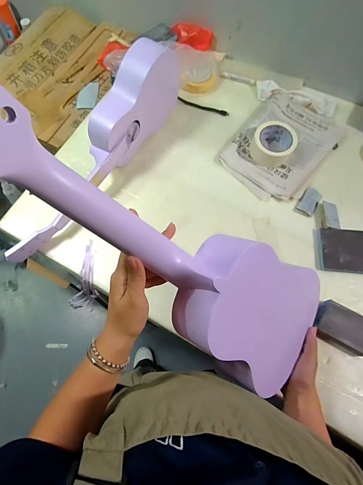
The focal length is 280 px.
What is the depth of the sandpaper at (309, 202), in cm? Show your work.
Endpoints: (315, 189), (301, 214)
Real size ≈ 6.7 cm
Size in pixels = √((315 − 301)² + (214 − 189)²) = 29 px
Distance = focal length × real size ÷ size in pixels = 280 × 6.7 ÷ 29 = 64.7 cm
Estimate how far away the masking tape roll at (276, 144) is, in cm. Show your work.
Endpoints: (249, 144), (297, 144)
Real size ≈ 11.7 cm
Size in pixels = 297 − 249 = 48 px
Distance = focal length × real size ÷ size in pixels = 280 × 11.7 ÷ 48 = 68.2 cm
